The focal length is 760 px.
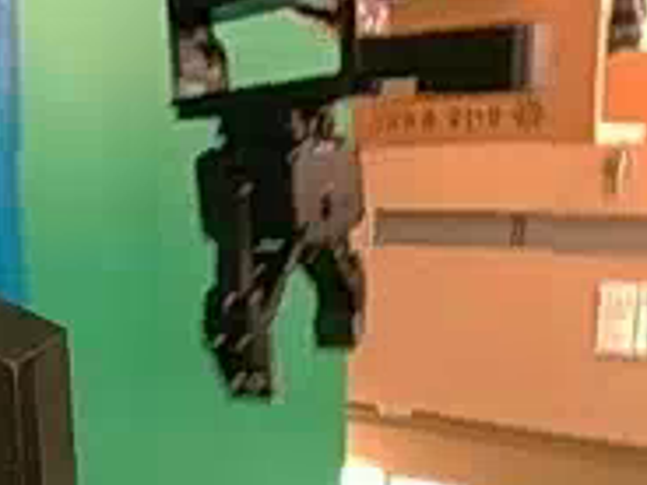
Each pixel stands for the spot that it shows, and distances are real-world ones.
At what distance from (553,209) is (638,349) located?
1.560 feet

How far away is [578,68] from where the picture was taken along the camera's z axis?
2386 millimetres

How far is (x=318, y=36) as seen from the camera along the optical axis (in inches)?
39.55

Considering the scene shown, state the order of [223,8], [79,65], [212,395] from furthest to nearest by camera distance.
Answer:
[212,395]
[79,65]
[223,8]

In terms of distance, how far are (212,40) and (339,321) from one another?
174 millimetres

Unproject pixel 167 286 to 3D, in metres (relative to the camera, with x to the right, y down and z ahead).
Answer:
(-0.152, 0.043, 0.724)

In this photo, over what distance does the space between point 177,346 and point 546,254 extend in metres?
1.824

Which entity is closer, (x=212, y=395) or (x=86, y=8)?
(x=86, y=8)

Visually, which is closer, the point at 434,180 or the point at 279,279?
the point at 279,279

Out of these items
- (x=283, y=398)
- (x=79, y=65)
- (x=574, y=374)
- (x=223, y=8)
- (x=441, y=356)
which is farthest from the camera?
(x=441, y=356)

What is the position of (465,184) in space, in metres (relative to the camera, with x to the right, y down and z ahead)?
(0.443, -0.180, 2.511)

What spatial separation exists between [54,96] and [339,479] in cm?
75.2

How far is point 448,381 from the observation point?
97.48 inches

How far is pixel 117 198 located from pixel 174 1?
0.980ft

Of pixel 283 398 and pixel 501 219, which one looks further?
pixel 501 219

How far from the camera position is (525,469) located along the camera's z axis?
2.405 m

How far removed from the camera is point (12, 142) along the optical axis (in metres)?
0.414

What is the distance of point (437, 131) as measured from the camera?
99.93 inches

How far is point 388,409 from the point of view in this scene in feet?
8.413

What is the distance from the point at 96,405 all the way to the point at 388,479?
7.584 ft

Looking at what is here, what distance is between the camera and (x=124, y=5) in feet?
2.171

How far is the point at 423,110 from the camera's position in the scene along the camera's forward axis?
255.8 cm

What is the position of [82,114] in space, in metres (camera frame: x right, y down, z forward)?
(-0.199, -0.106, 0.615)
